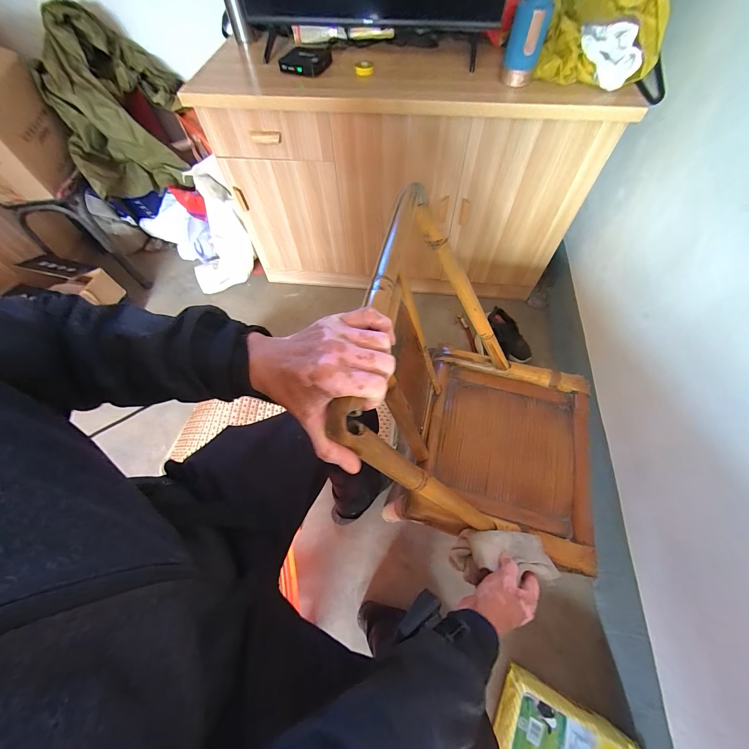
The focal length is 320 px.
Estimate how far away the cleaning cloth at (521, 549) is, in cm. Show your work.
Edge pixels: (448, 560), (547, 555)
Real size ≈ 16.4 cm
Size in pixels = √((547 - 448)² + (560 - 555)²) = 99 px
Distance = focal length · real size / size in pixels = 320 · 16.4 / 99 = 53.0 cm
